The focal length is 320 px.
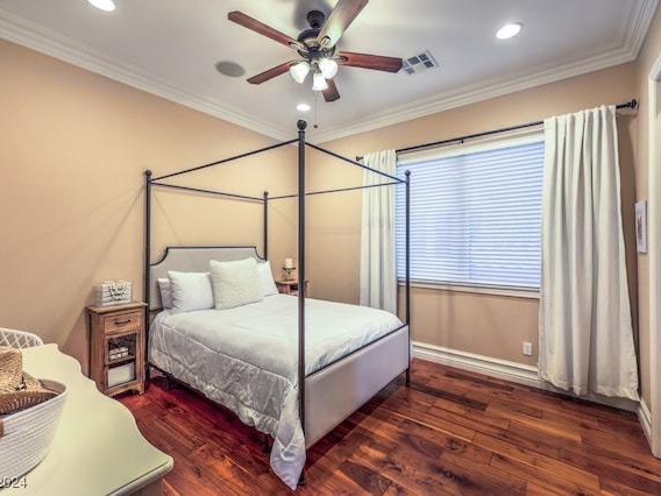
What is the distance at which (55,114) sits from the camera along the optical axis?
251cm

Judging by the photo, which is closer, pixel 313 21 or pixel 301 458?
pixel 301 458

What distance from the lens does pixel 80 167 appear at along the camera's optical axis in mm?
2647

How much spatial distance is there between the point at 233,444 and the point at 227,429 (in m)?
0.19

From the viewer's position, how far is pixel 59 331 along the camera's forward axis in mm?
2536

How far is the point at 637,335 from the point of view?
2406 millimetres

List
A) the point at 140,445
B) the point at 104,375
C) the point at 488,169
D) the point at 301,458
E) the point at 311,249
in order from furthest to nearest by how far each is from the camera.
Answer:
the point at 311,249 → the point at 488,169 → the point at 104,375 → the point at 301,458 → the point at 140,445

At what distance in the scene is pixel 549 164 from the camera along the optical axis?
2703mm

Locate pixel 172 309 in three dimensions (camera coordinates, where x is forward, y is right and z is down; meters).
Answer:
(2.93, -1.46, 0.57)

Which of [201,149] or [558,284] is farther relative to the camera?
[201,149]

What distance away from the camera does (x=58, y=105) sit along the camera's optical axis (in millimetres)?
2527

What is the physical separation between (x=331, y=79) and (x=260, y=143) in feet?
6.24

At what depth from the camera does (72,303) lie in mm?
2608

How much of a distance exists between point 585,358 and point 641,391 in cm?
38

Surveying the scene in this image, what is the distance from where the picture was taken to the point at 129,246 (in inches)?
117

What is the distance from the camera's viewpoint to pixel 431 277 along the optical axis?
11.6 ft

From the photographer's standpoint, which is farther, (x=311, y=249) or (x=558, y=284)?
(x=311, y=249)

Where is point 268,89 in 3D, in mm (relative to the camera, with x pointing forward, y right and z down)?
(3238, -638, -1628)

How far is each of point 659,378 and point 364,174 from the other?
3097 mm

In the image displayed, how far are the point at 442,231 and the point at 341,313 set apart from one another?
1.55 metres

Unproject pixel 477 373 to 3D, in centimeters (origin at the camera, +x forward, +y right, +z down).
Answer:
(319, 150, 127)

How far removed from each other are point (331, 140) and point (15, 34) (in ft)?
10.2

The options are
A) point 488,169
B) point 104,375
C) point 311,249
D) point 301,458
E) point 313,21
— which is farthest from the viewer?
point 311,249
